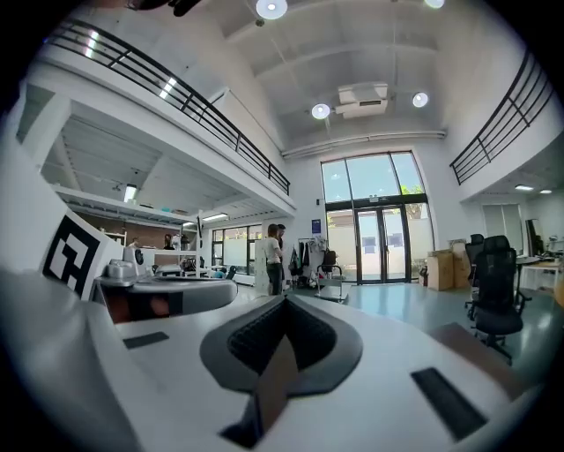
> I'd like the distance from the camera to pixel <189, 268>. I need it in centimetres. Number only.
398.1
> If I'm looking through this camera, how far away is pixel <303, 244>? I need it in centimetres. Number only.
410.8
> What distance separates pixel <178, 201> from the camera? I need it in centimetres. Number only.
337.5
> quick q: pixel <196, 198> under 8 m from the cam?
Yes.
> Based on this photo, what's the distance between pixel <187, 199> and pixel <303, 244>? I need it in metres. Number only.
3.781
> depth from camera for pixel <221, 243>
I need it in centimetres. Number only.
637.8
